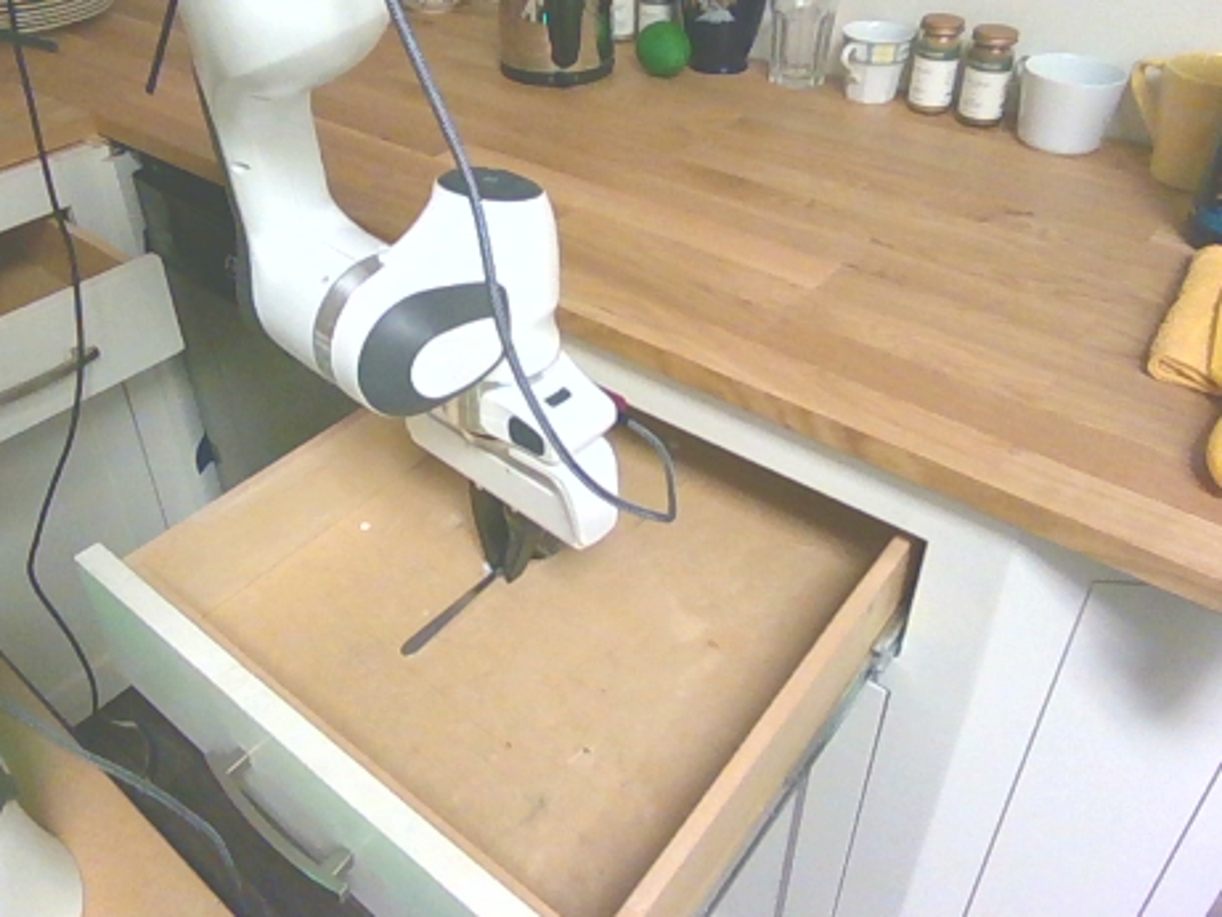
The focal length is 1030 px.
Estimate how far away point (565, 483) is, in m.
0.69
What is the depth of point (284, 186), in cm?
63.2
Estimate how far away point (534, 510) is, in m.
0.74
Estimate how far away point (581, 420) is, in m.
0.69
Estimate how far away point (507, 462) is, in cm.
74.7
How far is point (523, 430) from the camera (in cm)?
68.8
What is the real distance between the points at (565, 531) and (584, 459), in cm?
5.9
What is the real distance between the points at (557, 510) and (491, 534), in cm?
11.0
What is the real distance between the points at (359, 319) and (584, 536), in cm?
23.0
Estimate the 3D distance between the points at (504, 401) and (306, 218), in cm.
17.8
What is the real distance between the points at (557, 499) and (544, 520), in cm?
3.0
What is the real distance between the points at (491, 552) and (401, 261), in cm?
30.0
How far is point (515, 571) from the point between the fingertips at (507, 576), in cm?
1.7
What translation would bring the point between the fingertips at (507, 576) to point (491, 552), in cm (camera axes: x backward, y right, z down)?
1.7, -1.2, -2.3
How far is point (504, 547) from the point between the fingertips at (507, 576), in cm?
4.7
